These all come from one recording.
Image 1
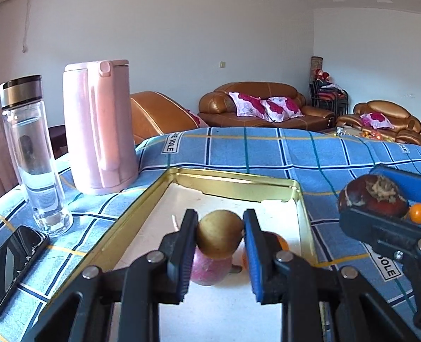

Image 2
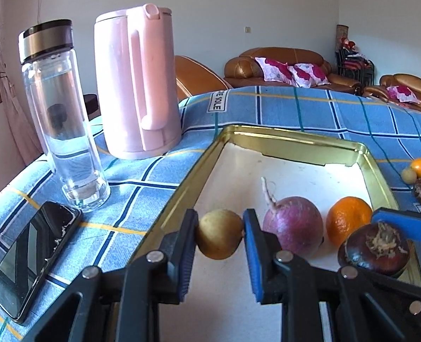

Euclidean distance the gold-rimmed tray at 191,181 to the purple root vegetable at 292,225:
10.2 centimetres
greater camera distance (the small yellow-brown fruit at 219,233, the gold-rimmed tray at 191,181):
the gold-rimmed tray
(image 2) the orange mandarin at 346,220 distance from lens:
14.9 centimetres
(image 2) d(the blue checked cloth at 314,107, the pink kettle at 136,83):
32.5 centimetres
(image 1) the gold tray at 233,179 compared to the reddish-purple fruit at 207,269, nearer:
the reddish-purple fruit
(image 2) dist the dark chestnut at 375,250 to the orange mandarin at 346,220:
6.8 centimetres
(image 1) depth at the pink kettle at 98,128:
26.5 centimetres
